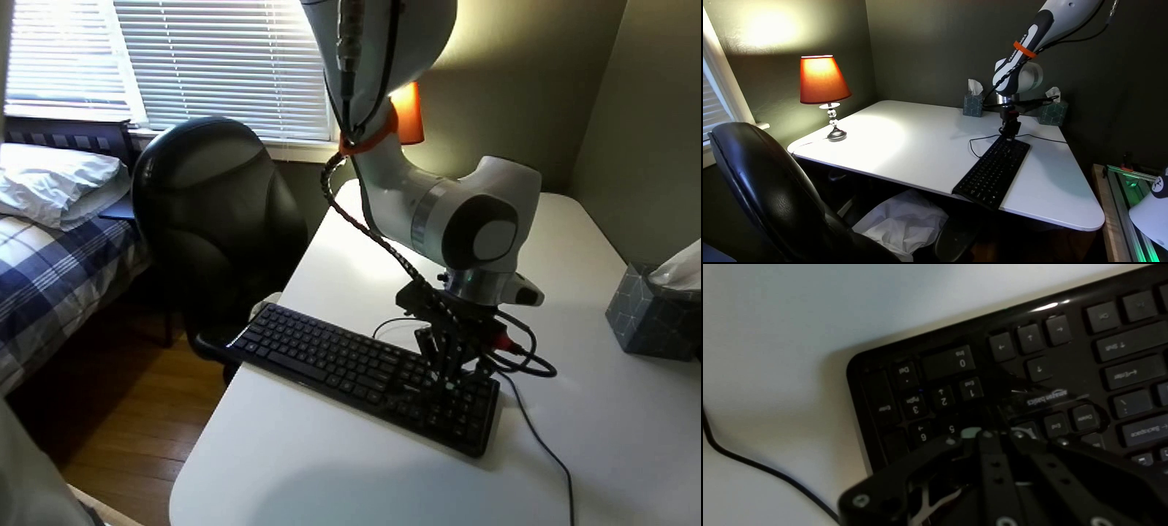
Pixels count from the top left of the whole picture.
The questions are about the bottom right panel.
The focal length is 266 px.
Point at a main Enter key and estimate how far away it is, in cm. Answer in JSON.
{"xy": [1135, 372], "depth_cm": 17.0}
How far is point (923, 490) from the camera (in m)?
0.11
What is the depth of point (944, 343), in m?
0.17
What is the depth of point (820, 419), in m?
0.19
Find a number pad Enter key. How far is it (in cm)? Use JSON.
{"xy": [882, 398], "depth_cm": 17.4}
